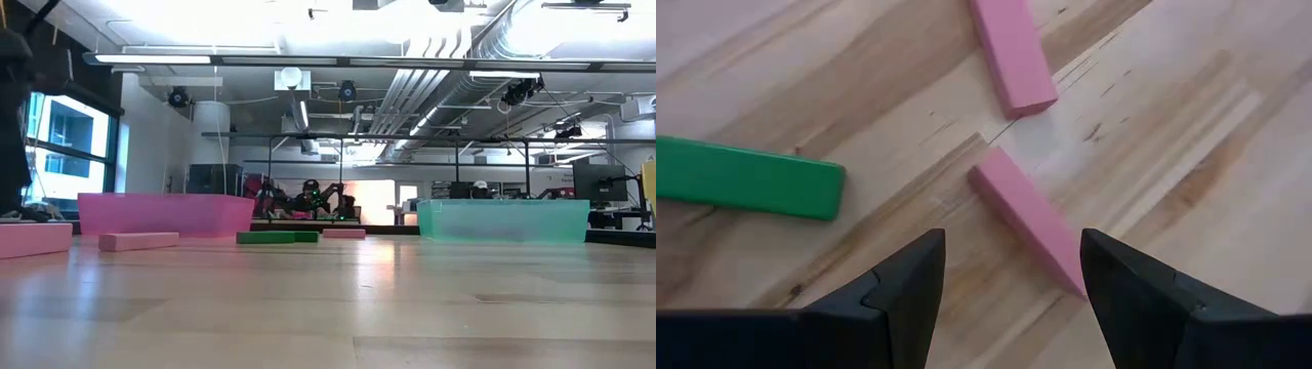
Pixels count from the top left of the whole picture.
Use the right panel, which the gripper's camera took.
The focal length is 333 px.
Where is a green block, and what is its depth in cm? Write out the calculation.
Location: (748, 178)
Edges: (743, 209), (752, 149)
Apparent size = sqrt((752 - 743)^2 + (209 - 149)^2) = 61 px
Real size: about 2.4 cm
Depth = focal length * real size / apparent size = 333 * 2.4 / 61 = 13.1 cm
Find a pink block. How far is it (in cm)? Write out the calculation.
Location: (1027, 217)
Edges: (1020, 238), (1054, 209)
Apparent size = sqrt((1054 - 1020)^2 + (238 - 209)^2) = 45 px
Real size: about 2.1 cm
Depth = focal length * real size / apparent size = 333 * 2.1 / 45 = 15.5 cm
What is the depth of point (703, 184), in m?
0.128
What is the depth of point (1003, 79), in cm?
15.6
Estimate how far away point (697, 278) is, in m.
0.136
